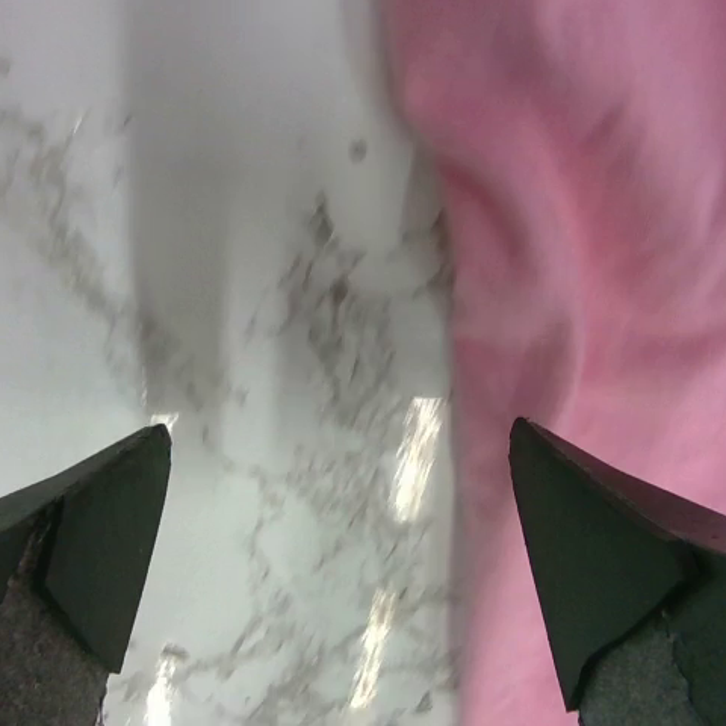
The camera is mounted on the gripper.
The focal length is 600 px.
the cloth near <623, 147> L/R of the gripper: right
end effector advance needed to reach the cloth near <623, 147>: 1.9 in
